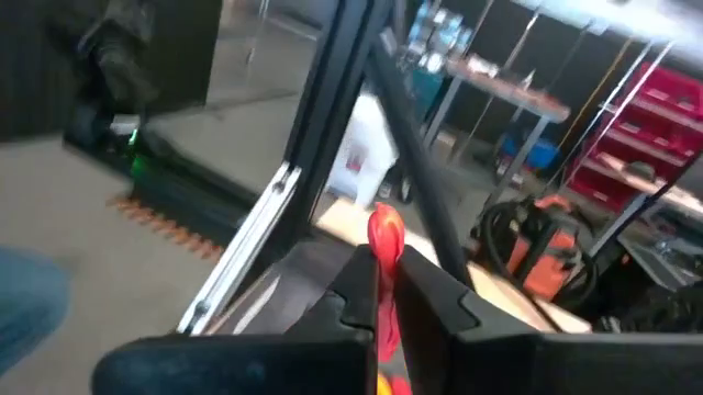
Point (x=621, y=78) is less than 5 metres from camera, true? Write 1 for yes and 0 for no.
1
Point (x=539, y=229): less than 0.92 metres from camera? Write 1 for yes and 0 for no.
0
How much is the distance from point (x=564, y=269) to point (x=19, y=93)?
~2.56 metres.
